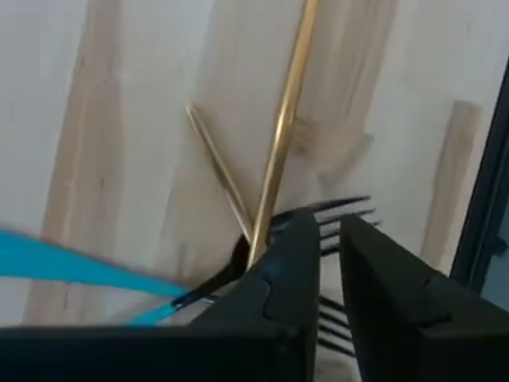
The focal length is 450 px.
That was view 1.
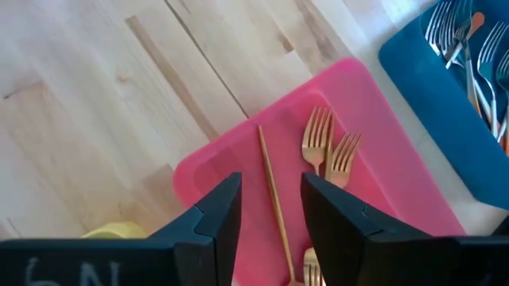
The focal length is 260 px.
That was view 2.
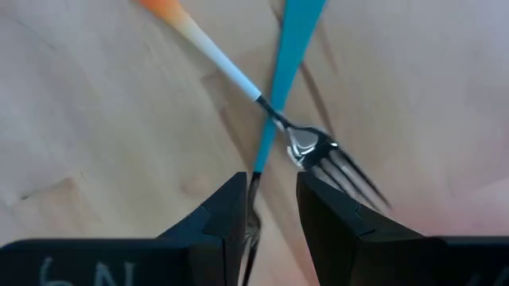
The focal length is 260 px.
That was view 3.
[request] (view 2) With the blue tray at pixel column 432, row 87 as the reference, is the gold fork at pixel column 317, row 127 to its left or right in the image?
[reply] left
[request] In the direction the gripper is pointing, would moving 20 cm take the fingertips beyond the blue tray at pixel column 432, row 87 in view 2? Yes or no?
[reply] yes
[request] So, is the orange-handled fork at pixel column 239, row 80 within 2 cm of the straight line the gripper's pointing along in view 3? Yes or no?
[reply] no
